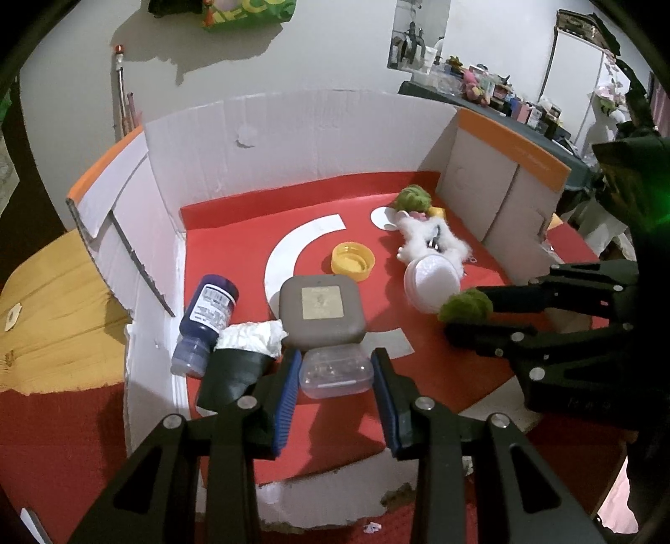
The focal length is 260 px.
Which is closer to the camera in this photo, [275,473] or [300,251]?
[275,473]

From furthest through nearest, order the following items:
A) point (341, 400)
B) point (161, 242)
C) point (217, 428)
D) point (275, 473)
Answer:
1. point (161, 242)
2. point (341, 400)
3. point (275, 473)
4. point (217, 428)

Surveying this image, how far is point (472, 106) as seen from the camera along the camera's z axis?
2.309ft

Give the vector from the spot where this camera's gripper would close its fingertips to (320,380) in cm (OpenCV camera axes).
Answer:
(-0.6, 0.4, -2.4)

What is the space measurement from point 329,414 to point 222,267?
0.421ft

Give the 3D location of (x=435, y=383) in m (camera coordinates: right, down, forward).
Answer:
(0.058, 0.053, 0.132)

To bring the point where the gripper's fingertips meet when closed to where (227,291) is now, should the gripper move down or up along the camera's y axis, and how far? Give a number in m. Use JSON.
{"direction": "up", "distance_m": 0.034}

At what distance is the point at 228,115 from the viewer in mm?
140

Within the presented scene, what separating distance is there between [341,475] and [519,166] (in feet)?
0.79

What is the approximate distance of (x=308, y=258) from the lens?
18.8cm

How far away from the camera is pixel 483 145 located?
0.17 m

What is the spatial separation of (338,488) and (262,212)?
0.679 feet

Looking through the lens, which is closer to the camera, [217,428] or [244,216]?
[217,428]

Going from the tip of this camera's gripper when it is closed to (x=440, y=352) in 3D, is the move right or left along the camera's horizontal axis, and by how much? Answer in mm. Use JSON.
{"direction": "right", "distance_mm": 65}

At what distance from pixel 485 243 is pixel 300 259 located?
17.1 centimetres

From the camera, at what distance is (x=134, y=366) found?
0.283ft

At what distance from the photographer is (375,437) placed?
112 mm

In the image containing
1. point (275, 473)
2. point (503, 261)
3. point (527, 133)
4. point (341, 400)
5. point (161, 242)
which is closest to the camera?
point (275, 473)

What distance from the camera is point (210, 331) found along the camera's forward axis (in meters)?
0.12

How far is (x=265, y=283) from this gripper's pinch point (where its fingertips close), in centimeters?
7.4

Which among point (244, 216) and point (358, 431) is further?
point (244, 216)

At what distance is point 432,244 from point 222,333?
0.16 meters

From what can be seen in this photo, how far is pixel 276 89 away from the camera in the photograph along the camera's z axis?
2.627 ft

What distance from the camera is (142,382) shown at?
0.09 meters

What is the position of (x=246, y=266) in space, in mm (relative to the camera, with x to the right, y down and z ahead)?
(-65, -18, 180)

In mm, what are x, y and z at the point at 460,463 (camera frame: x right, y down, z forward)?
(32, 44, 49)

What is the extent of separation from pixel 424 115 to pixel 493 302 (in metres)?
0.17
